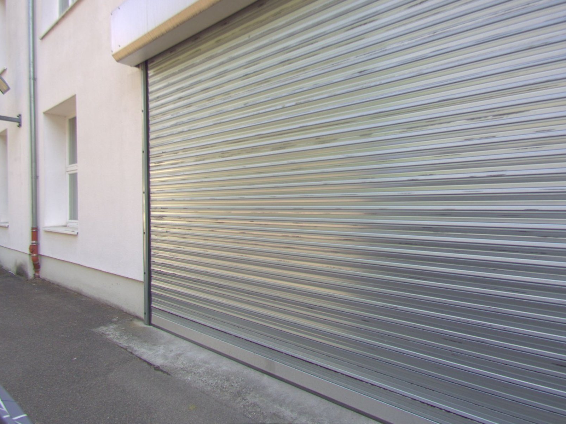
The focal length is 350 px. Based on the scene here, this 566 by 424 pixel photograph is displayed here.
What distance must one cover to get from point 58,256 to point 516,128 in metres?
7.05

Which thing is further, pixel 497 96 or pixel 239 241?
pixel 239 241

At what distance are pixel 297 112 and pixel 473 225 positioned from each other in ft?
4.92

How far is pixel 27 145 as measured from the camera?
716 cm

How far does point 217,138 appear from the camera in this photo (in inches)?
135

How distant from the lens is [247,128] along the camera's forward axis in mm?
3156

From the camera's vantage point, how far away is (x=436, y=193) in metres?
2.20

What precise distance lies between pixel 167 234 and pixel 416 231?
280 centimetres

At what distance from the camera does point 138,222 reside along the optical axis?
14.4 feet

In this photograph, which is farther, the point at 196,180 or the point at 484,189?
the point at 196,180

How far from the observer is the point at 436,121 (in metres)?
2.17

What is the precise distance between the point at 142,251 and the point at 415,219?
3.39m

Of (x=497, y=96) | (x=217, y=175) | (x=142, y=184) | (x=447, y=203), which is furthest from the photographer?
(x=142, y=184)

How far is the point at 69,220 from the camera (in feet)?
23.5

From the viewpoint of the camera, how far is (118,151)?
15.6ft

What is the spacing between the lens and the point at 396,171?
7.63 feet

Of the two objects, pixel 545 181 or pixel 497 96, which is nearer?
pixel 545 181

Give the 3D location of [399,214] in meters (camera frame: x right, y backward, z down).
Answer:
(0.75, -2.31, 0.01)

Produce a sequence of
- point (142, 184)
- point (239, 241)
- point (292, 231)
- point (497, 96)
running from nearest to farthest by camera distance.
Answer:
1. point (497, 96)
2. point (292, 231)
3. point (239, 241)
4. point (142, 184)

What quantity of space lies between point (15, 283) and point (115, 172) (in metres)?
4.23

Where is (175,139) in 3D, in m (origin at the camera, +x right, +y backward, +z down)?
(-1.20, -3.91, -0.80)

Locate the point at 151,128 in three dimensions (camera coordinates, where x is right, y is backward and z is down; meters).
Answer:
(-1.59, -4.20, -0.98)

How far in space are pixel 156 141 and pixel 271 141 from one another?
73.6 inches
